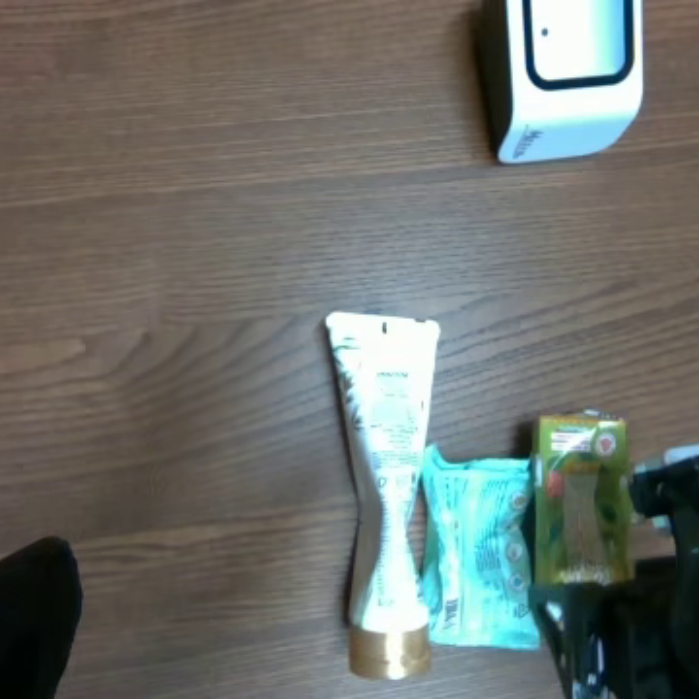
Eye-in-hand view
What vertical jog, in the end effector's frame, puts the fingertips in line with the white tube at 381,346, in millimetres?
97 millimetres down
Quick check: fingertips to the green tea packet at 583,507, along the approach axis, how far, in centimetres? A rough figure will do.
23 centimetres
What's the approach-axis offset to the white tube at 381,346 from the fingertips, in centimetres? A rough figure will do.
28 centimetres
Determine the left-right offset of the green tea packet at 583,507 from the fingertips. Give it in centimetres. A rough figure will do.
11 centimetres right
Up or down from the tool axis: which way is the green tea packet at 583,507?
down
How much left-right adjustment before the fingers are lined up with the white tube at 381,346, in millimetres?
11 millimetres left
